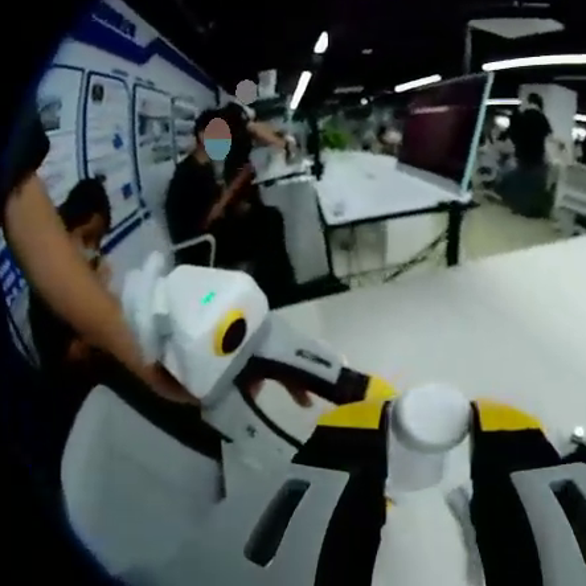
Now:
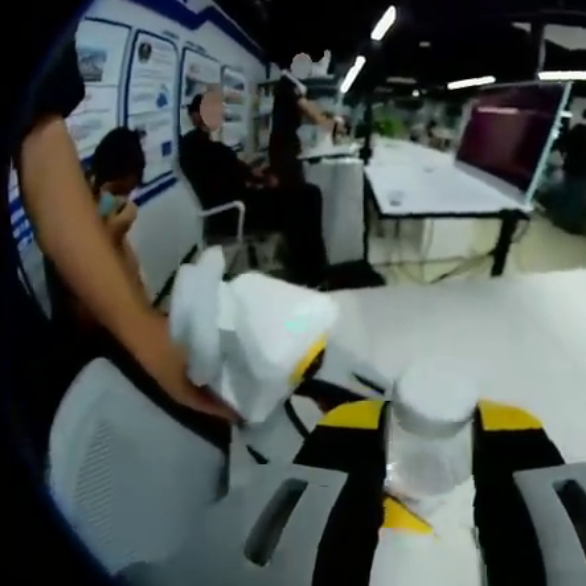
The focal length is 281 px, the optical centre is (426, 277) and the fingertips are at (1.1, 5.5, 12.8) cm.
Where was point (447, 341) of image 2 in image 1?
[405, 332]
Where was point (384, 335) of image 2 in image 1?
[345, 335]
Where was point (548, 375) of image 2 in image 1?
[506, 349]
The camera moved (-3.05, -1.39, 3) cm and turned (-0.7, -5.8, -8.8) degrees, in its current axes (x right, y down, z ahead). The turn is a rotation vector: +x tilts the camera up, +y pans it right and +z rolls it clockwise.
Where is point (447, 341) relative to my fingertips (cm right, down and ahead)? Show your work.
Match in image 1: (405, 332)
Lens distortion: too large to triangulate
Depth by eye: about 36.7 cm
Right of the camera: about 2.9 cm
Down from the camera: about 8.5 cm
From the fingertips = (right, down, depth) - fingertips = (2.9, 8.5, 36.7) - (1.1, 5.5, 12.8) = (1.8, 3.0, 23.9) cm
Would the fingertips close on that exact spot? no
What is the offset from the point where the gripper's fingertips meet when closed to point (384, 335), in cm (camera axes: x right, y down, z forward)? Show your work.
Match in image 1: (345, 335)
Lens distortion: too large to triangulate
Depth by eye: about 36.3 cm
Right of the camera: about -5.6 cm
Down from the camera: about 7.6 cm
From the fingertips = (right, down, depth) - fingertips = (-5.6, 7.6, 36.3) - (1.1, 5.5, 12.8) = (-6.7, 2.1, 23.5) cm
Would the fingertips close on that exact spot? no
